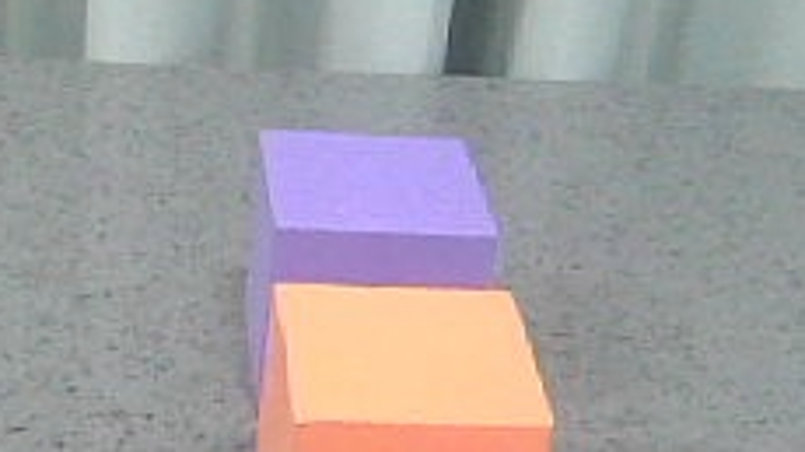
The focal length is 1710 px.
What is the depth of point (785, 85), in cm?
71.3
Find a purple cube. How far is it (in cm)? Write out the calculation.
Pixel: (355, 208)
Edges: (253, 257), (498, 257)
Span in pixels = 498 − 253 = 245 px
True span ≈ 6.6 cm
Depth = focal length × true span ÷ span in pixels = 1710 × 6.6 ÷ 245 = 46.1 cm
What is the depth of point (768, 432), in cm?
49.1
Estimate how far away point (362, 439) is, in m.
0.376
